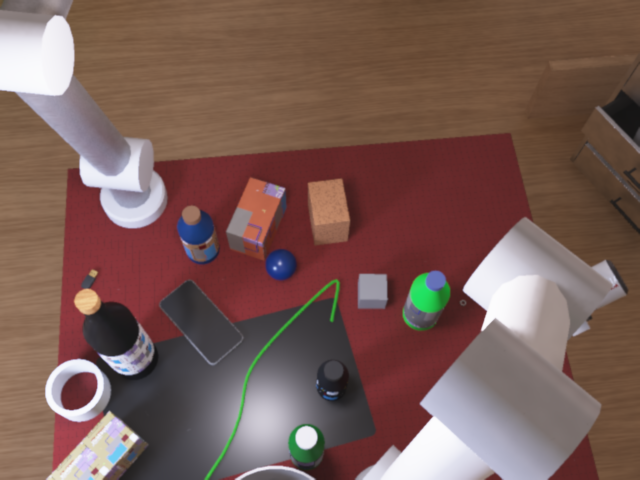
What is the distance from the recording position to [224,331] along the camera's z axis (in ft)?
4.017

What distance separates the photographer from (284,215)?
133.0 cm

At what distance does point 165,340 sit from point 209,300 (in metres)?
0.103

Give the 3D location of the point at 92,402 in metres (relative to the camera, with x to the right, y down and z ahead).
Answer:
(-0.367, 0.262, 1.131)

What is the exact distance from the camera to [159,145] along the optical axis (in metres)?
2.290

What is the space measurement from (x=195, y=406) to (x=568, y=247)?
55.43 inches

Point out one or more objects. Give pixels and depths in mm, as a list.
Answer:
- bottle (198,235): 1187 mm

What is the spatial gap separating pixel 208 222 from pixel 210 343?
0.690 feet

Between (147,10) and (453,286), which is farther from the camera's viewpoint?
(147,10)

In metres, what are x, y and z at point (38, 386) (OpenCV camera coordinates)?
(-0.787, 0.410, 1.958)

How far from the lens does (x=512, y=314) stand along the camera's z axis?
0.638 meters

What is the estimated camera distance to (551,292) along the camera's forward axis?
26.19 inches

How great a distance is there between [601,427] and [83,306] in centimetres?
154.3

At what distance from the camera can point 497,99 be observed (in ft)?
7.827

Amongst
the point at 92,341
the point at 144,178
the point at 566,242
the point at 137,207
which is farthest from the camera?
the point at 566,242

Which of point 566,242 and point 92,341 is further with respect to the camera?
point 566,242

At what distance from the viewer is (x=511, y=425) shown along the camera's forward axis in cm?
54.7

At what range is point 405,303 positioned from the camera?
122.5 cm
